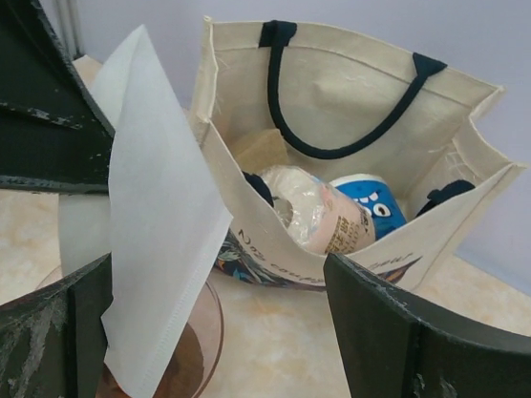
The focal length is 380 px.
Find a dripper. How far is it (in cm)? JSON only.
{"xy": [198, 358], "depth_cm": 27.7}
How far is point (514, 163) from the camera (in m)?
0.29
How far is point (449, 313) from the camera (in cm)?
9.0
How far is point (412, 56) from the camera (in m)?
0.39
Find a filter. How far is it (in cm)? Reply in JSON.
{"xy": [152, 255], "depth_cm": 14.6}
